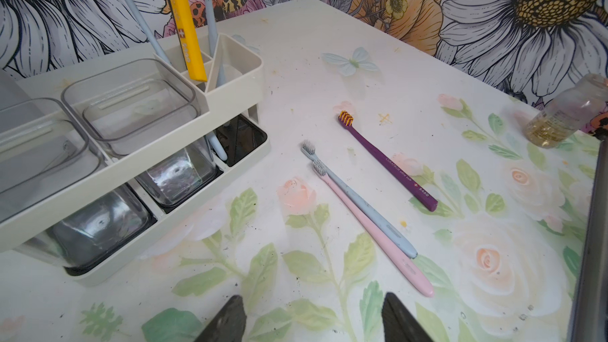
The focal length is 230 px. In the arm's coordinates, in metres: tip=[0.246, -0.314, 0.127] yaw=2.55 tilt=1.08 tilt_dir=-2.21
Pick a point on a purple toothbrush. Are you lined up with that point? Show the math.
Purple toothbrush: pixel (390, 163)
Going straight down, the gripper lands at: (302, 330)
Error right in the picture ~ 0.112 m
Error up in the picture ~ 0.179 m
Picture right, in the arm's axes = (cos(yaw), sin(yaw)) = (cos(2.55), sin(2.55)) = (-0.830, 0.558)
Picture up, in the arm's axes = (-sin(yaw), cos(yaw)) = (-0.558, -0.830)
Move = error right * picture right + error up * picture up = 0.112 * (-0.830, 0.558) + 0.179 * (-0.558, -0.830) = (-0.193, -0.086) m
Target = tip + move = (0.246, -0.314) + (-0.193, -0.086) = (0.053, -0.400) m
Length of the move = sqrt((-0.193)**2 + (-0.086)**2) = 0.211 m
Lined up (within 0.02 m)? 0.211 >= 0.02, so no
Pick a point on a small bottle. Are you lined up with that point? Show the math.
Small bottle: pixel (564, 114)
Going straight down, the gripper lands at: (302, 330)
Error right in the picture ~ 0.369 m
Error up in the picture ~ 0.247 m
Picture right, in the arm's axes = (cos(yaw), sin(yaw)) = (cos(2.55), sin(2.55)) = (-0.830, 0.558)
Picture up, in the arm's axes = (-sin(yaw), cos(yaw)) = (-0.558, -0.830)
Move = error right * picture right + error up * picture up = 0.369 * (-0.830, 0.558) + 0.247 * (-0.558, -0.830) = (-0.444, 0.001) m
Target = tip + move = (0.246, -0.314) + (-0.444, 0.001) = (-0.198, -0.313) m
Length of the move = sqrt((-0.444)**2 + 0.001**2) = 0.444 m
Lined up (within 0.02 m)? 0.444 >= 0.02, so no
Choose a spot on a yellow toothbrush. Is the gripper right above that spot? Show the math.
Yellow toothbrush: pixel (186, 37)
Going straight down, the gripper lands at: (302, 330)
Error right in the picture ~ -0.099 m
Error up in the picture ~ 0.167 m
Picture right, in the arm's axes = (cos(yaw), sin(yaw)) = (cos(2.55), sin(2.55)) = (-0.830, 0.558)
Picture up, in the arm's axes = (-sin(yaw), cos(yaw)) = (-0.558, -0.830)
Move = error right * picture right + error up * picture up = -0.099 * (-0.830, 0.558) + 0.167 * (-0.558, -0.830) = (-0.011, -0.194) m
Target = tip + move = (0.246, -0.314) + (-0.011, -0.194) = (0.235, -0.508) m
Length of the move = sqrt((-0.011)**2 + (-0.194)**2) = 0.194 m
Lined up (within 0.02 m)? 0.194 >= 0.02, so no
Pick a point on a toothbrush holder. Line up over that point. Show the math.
Toothbrush holder: pixel (230, 90)
Going straight down, the gripper lands at: (302, 330)
Error right in the picture ~ -0.071 m
Error up in the picture ~ 0.157 m
Picture right, in the arm's axes = (cos(yaw), sin(yaw)) = (cos(2.55), sin(2.55)) = (-0.830, 0.558)
Picture up, in the arm's axes = (-sin(yaw), cos(yaw)) = (-0.558, -0.830)
Move = error right * picture right + error up * picture up = -0.071 * (-0.830, 0.558) + 0.157 * (-0.558, -0.830) = (-0.029, -0.170) m
Target = tip + move = (0.246, -0.314) + (-0.029, -0.170) = (0.217, -0.484) m
Length of the move = sqrt((-0.029)**2 + (-0.170)**2) = 0.172 m
Lined up already (within 0.02 m)? 0.172 >= 0.02, so no
